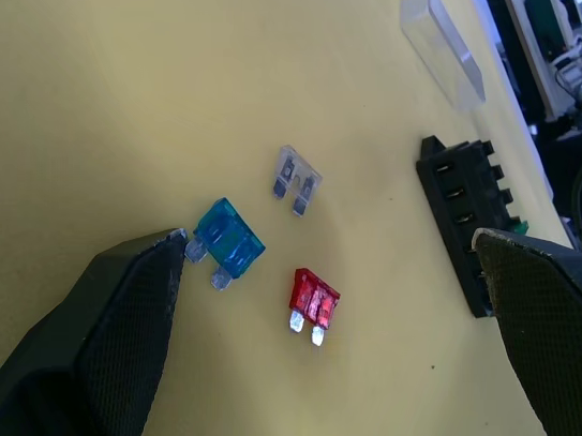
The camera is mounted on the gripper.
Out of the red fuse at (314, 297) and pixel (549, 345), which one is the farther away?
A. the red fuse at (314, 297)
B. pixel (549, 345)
A
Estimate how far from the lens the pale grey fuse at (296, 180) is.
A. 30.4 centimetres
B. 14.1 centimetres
B
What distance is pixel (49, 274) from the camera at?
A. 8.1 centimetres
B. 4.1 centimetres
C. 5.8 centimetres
A
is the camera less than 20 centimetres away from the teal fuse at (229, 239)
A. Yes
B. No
A
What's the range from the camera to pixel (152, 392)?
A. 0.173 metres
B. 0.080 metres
B
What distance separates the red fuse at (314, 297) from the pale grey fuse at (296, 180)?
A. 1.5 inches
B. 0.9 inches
A
